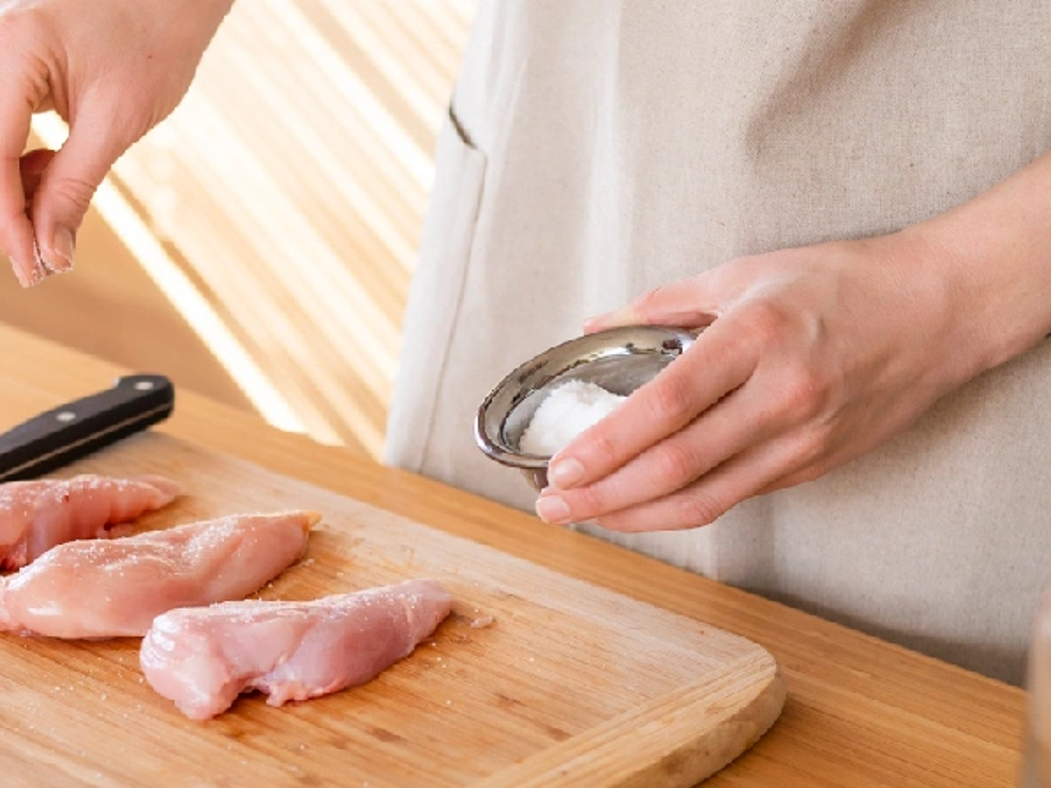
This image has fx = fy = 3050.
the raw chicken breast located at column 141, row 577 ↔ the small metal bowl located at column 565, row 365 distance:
6.7 inches.
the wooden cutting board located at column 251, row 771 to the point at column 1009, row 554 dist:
13.2 inches.
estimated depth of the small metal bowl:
43.0 inches.
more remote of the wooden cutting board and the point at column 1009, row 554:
The point at column 1009, row 554.
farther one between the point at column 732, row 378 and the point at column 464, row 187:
The point at column 464, row 187.
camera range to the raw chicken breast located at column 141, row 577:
42.5 inches.
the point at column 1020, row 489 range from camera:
45.0 inches.
